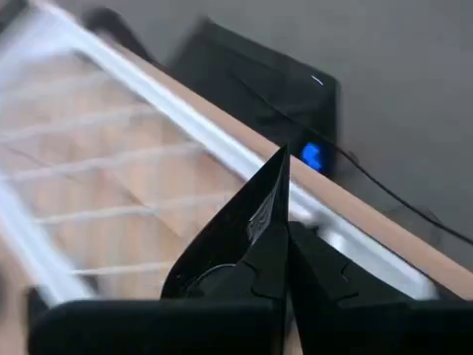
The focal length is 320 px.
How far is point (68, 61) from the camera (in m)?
0.255
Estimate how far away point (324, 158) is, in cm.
80.7
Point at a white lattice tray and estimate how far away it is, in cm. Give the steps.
Pixel: (101, 171)
Edges: (10, 247), (146, 75)
Apparent size = √((146 − 10)² + (247 − 75)²) = 219 px
Actual size ≈ 14.2 cm
Distance from the camera = focal length × actual size / apparent size = 320 × 14.2 / 219 = 20.7 cm
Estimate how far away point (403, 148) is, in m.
1.118
